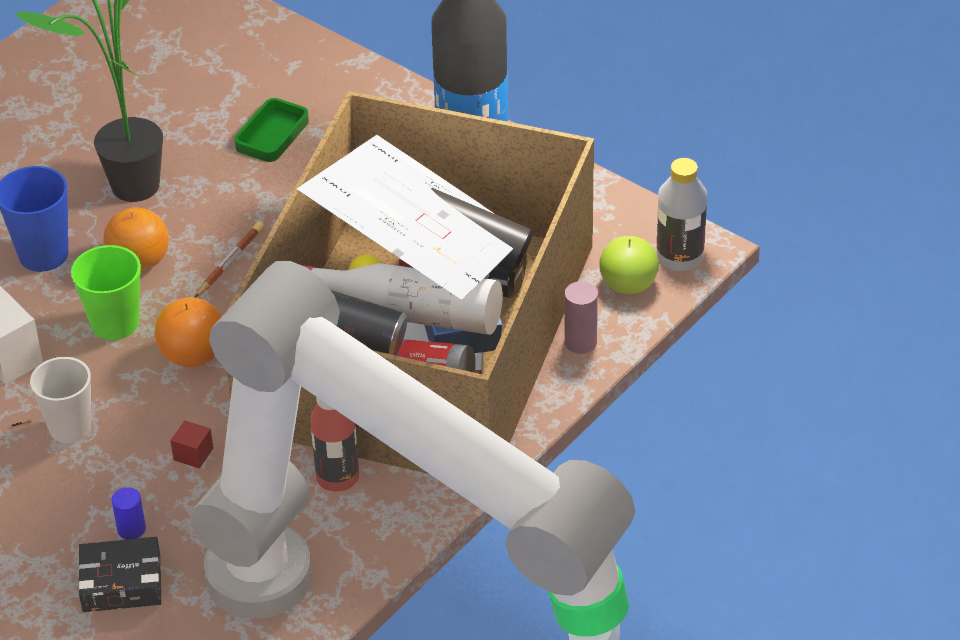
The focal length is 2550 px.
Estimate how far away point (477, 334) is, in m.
2.81
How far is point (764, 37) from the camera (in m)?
4.74
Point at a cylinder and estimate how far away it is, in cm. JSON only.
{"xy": [581, 317], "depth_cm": 287.4}
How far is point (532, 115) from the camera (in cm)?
459.6
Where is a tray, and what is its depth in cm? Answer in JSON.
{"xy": [271, 129], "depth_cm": 320.0}
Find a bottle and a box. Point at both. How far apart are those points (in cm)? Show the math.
Bottle: pixel (334, 448), depth ≈ 272.5 cm
Box: pixel (119, 574), depth ≈ 266.0 cm
Difference in the image plane ≈ 25.5 cm
Depth difference = 272.5 − 266.0 = 6.5 cm
Total distance = √(difference in the image plane² + depth difference²) = √(25.5² + 6.5²) = 26.3 cm
